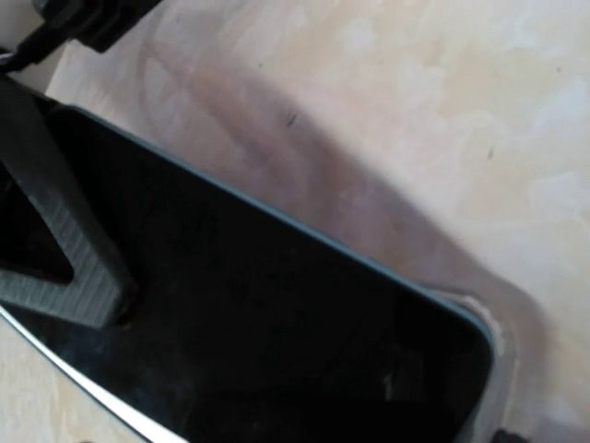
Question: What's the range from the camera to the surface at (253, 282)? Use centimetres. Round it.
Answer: 11 centimetres

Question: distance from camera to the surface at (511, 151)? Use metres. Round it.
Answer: 0.11 metres

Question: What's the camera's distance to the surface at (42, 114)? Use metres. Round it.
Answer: 0.14 metres

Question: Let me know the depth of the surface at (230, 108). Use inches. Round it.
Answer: 7 inches

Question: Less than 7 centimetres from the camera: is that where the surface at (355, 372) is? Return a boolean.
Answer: False

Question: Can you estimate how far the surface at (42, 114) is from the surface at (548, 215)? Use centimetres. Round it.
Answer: 15 centimetres

